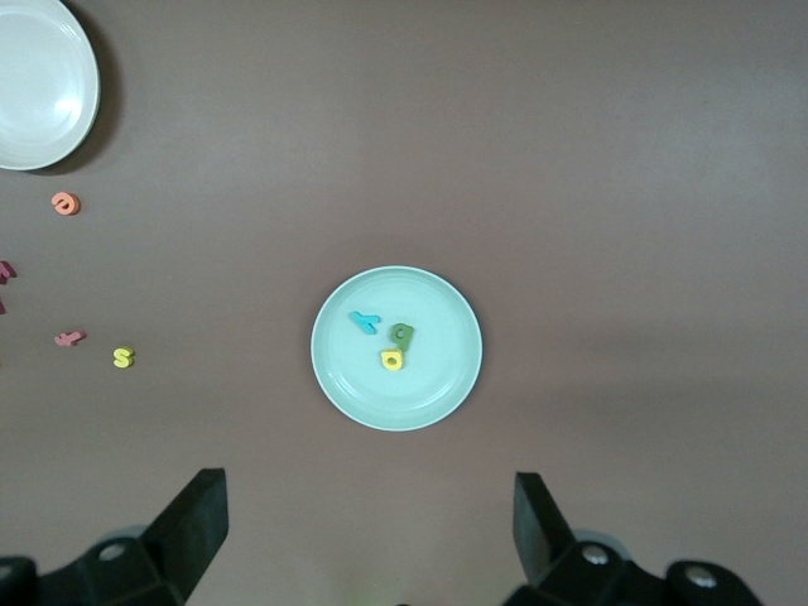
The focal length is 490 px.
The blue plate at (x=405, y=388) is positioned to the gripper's right.
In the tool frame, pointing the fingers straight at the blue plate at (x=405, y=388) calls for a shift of 0.01 m to the right and 0.09 m down.
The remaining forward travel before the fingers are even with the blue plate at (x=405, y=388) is 0.42 m.
